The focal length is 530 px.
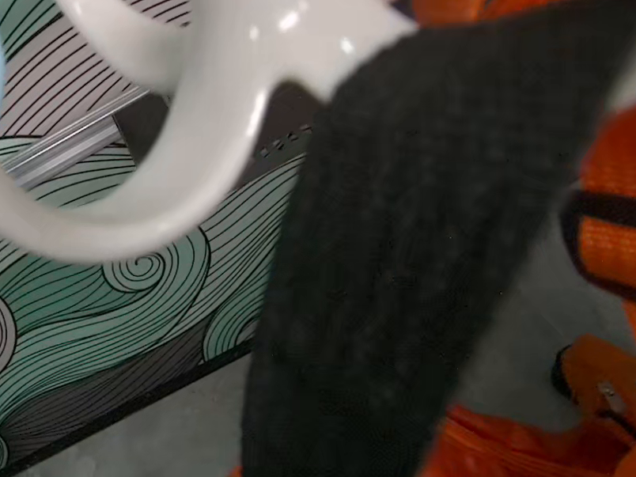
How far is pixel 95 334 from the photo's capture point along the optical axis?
679 millimetres

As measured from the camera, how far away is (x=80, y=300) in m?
0.64

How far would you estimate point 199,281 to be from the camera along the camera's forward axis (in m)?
0.72

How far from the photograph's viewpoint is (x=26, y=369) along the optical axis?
651 mm

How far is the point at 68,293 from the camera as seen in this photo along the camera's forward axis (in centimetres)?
62.8

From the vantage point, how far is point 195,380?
2.453 feet

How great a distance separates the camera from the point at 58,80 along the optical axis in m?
0.49

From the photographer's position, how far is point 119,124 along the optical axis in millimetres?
513

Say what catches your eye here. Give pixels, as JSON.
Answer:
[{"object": "white hook", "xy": [285, 12]}]

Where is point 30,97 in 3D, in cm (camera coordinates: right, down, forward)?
(-28.9, -13.8, 48.7)
